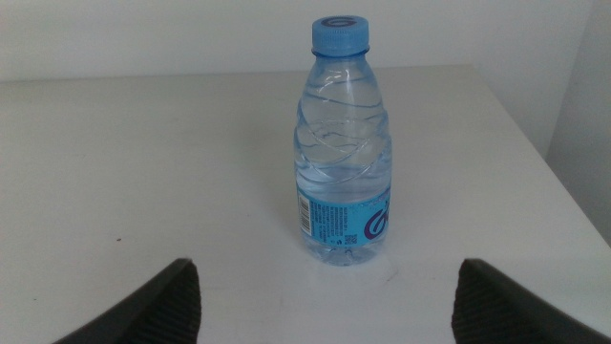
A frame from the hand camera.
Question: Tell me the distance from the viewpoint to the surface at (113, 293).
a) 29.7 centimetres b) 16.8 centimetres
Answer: a

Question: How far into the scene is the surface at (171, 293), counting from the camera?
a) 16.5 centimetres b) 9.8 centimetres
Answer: b

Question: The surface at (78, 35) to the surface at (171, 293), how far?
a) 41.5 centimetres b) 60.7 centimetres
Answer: b

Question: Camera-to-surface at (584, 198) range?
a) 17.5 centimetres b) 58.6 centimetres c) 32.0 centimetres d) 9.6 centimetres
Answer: b

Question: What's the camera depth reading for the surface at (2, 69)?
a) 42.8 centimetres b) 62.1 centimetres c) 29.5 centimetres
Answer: b

